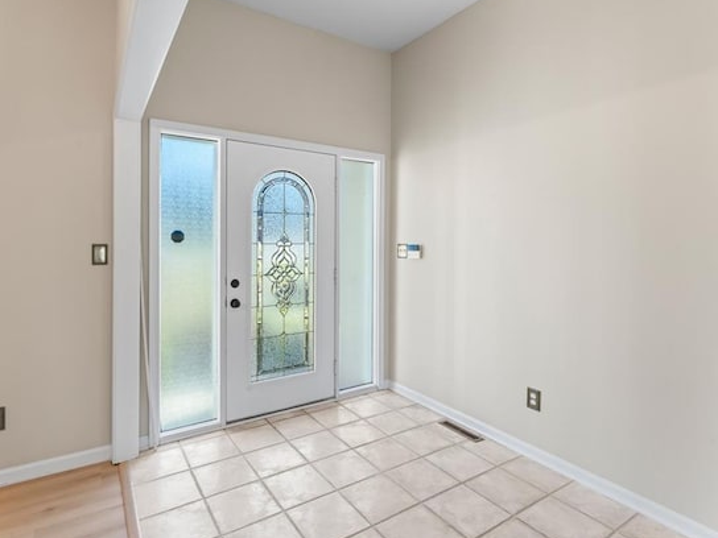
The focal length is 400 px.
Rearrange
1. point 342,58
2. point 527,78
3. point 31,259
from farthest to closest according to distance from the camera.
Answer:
point 342,58, point 527,78, point 31,259

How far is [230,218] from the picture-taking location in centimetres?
281

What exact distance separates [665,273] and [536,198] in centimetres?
80

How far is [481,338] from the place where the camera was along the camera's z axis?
2.92 metres

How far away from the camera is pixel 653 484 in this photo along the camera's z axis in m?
2.07

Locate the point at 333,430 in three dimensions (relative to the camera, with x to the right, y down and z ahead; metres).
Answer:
(-0.19, 1.15, 2.86)

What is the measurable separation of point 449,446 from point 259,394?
1.40 meters

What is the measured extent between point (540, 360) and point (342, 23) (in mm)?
2835

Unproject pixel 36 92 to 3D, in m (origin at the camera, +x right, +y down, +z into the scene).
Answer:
(-1.81, -0.99, 2.15)

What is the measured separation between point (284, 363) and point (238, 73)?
2.20 m

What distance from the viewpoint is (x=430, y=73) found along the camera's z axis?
3248 mm

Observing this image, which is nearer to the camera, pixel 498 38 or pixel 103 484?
pixel 103 484

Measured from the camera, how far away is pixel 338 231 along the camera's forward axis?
3.37m

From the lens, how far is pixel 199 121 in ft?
8.82

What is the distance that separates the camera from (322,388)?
3333mm

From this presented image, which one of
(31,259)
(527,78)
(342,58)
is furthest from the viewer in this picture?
(342,58)

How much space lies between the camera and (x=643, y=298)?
6.89ft

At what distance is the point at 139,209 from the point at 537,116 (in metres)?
2.53

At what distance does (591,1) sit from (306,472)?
308 cm

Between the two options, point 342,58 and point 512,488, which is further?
point 342,58

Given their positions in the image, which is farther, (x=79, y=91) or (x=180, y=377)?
(x=180, y=377)

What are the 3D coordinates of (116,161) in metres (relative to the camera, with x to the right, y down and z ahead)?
(-1.46, -0.65, 2.34)

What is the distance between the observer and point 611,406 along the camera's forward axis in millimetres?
2233
